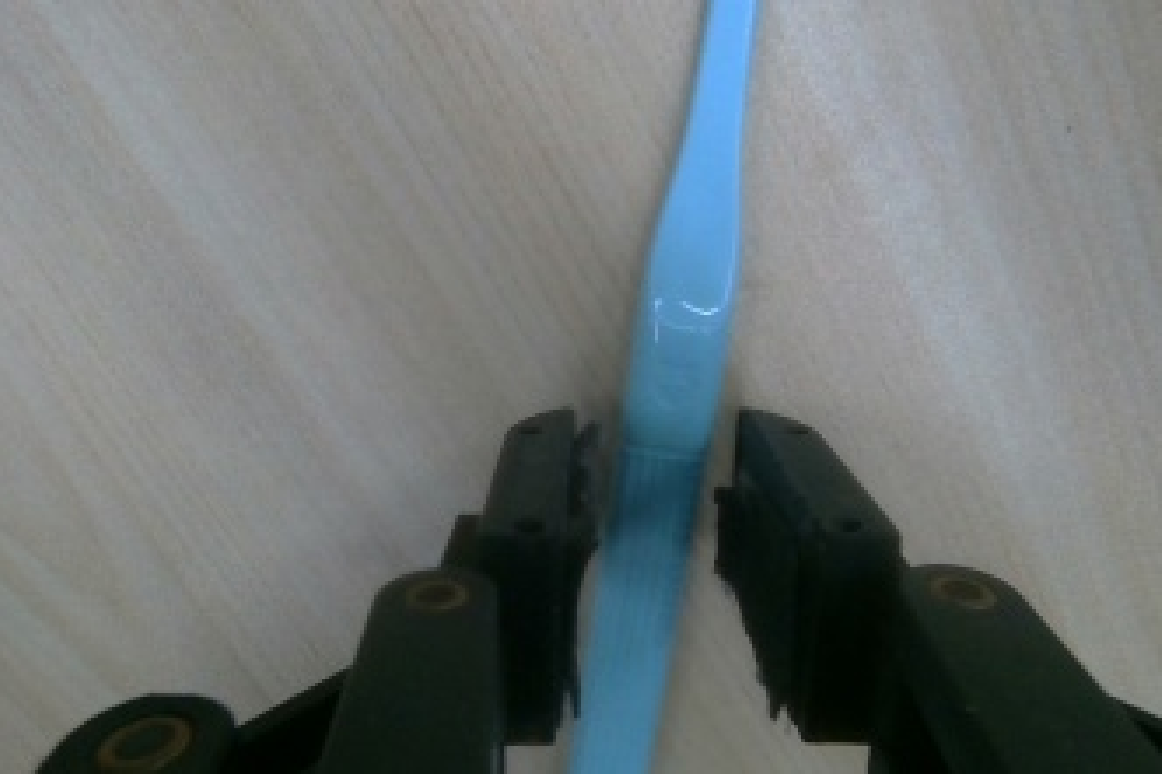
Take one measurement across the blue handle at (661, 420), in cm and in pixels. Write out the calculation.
Real span ≈ 1.3 cm
Opposite edges: (623, 415), (713, 428)
Span in pixels = √((713 − 623)² + (428 − 415)²) = 91 px
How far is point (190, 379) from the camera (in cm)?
10.8
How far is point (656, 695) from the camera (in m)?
0.120
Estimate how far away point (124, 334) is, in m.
0.106
